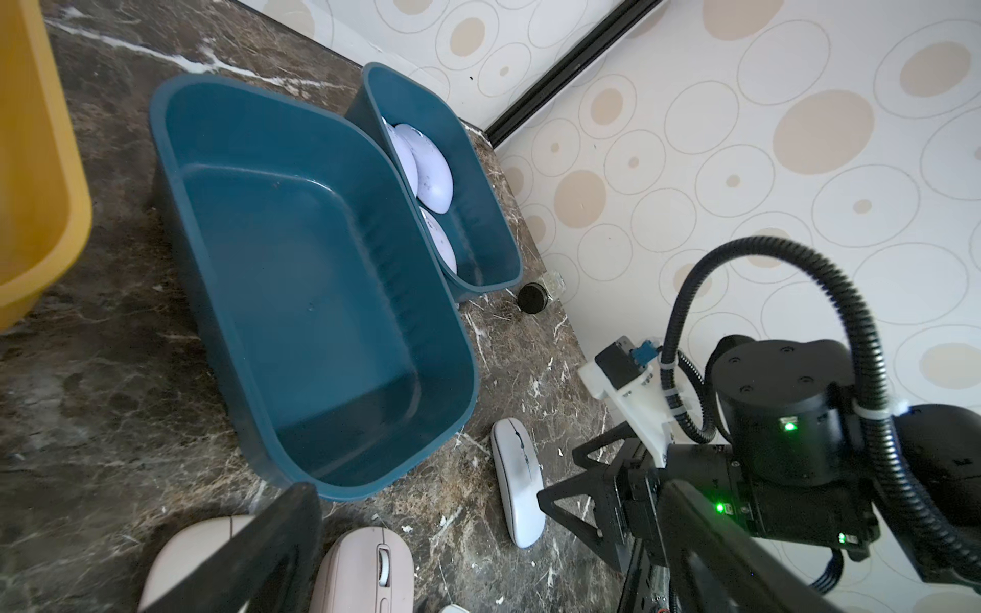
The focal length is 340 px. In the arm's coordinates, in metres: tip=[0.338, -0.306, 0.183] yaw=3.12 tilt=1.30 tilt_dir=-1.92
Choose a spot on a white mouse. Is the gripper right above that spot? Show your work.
White mouse: pixel (515, 458)
Where the gripper would land: (246, 550)
Offset right in the picture ≈ 0.207 m
Offset up in the picture ≈ 0.083 m
Picture right, in the arm's axes = (cos(yaw), sin(yaw)) = (cos(3.12), sin(3.12)) = (-1.000, 0.022)
Picture up, in the arm's axes = (-sin(yaw), cos(yaw)) = (-0.022, -1.000)
Move = offset right · picture right + offset up · picture up = 0.207 · (-1.000, 0.022) + 0.083 · (-0.022, -1.000) = (-0.209, -0.078) m
New position = tip + move = (0.338, -0.306) + (-0.209, -0.078) = (0.129, -0.384) m
Distance to move = √((-0.209)² + (-0.078)²) = 0.223 m
Lined up (within 0.02 m)? 0.223 ≥ 0.02, so no
